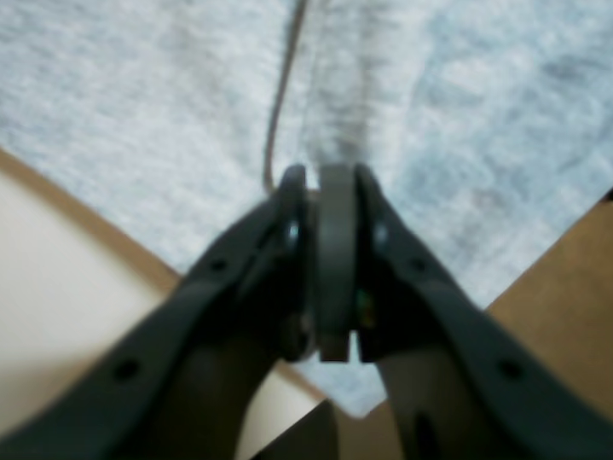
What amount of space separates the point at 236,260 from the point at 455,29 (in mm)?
108

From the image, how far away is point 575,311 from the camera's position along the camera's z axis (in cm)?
103.3

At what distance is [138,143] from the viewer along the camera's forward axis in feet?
0.522

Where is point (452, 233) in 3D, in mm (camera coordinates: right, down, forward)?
(51, 1, 161)

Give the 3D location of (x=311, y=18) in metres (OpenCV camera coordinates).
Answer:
(0.002, -0.066, 0.143)

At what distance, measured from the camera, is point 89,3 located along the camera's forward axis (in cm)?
14.3

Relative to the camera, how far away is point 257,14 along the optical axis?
0.144m

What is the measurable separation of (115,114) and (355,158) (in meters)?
0.081

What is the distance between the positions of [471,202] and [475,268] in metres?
0.027

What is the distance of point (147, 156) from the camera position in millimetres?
161

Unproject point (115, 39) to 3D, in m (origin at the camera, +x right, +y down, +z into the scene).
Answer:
(-0.060, -0.060, 0.147)

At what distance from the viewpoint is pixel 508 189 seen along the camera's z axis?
0.157 m

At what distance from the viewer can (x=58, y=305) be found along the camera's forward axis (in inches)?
7.27

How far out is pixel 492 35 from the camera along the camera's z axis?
0.144 metres

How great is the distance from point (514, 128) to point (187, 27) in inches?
4.38

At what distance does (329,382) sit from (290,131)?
10.0 centimetres

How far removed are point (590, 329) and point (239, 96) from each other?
116.3cm

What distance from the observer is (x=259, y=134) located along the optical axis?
0.157 meters
